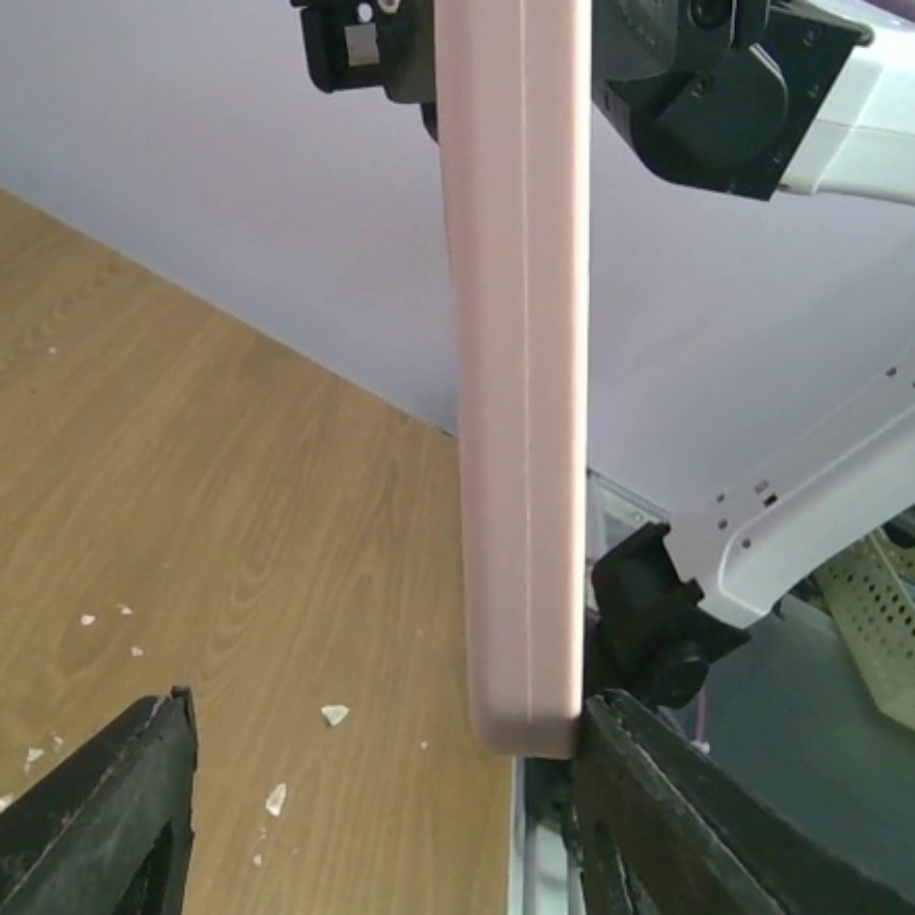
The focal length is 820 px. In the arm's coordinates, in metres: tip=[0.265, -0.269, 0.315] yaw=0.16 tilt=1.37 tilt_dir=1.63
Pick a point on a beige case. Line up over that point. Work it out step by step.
Beige case: pixel (513, 1)
Where the gripper would land: (381, 742)
Offset right in the image ≈ -0.023 m (measured in the arm's xy plane; from this camera angle, the point appears right of the landing spot)
Offset up in the image ≈ 0.021 m
Image right, in the arm's axes = (cos(yaw), sin(yaw)) = (cos(0.16), sin(0.16)) = (0.987, 0.159)
Image up, in the arm's axes = (-sin(yaw), cos(yaw)) = (-0.159, 0.987)
Move = offset right × image right + offset up × image up = -0.023 × (0.987, 0.159) + 0.021 × (-0.159, 0.987) = (-0.026, 0.017) m
Goal = tip + move = (0.265, -0.269) + (-0.026, 0.017) = (0.239, -0.252) m
Length of the move = √((-0.026)² + 0.017²) = 0.031 m
Lined up to begin with (within 0.02 m)? 0.031 ≥ 0.02, so no
